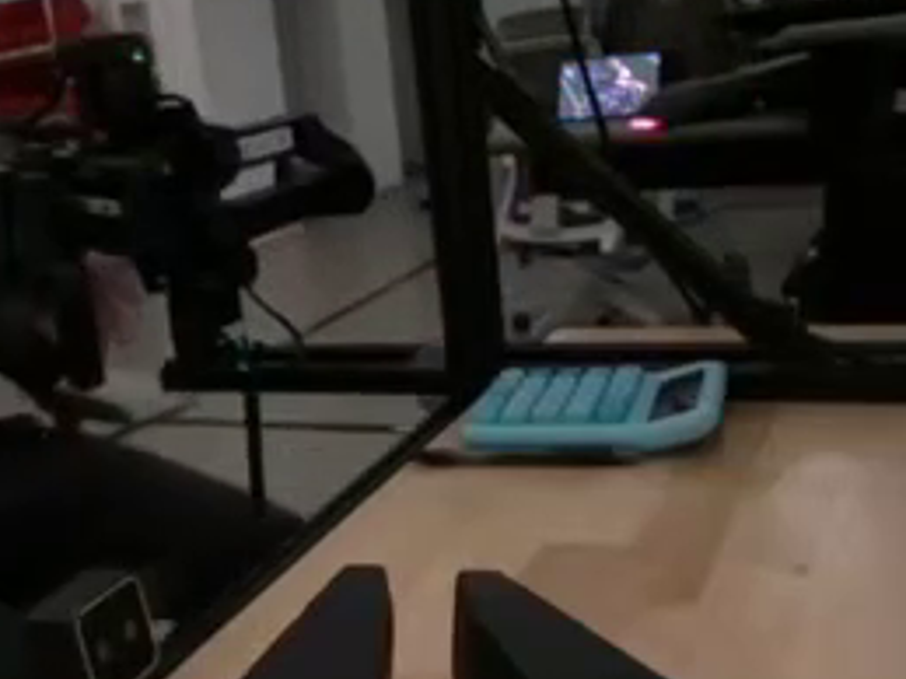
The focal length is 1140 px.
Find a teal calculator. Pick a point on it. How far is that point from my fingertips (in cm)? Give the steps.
Where the fingertips would meet: pixel (424, 607), depth ≈ 10.9 cm
Teal calculator: pixel (620, 411), depth ≈ 67.5 cm
Ahead = object depth - fingertip depth = 67.5 - 10.9 = 56.6 cm
Right of the fingertips ≈ 17.2 cm
Down from the fingertips ≈ -2.0 cm
Total distance = √(ahead² + right² + down²) = √(56.6² + 17.2² + (-2.0)²) = 59.2 cm
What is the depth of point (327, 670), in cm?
8.1
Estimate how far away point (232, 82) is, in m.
4.450
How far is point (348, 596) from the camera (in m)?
0.097
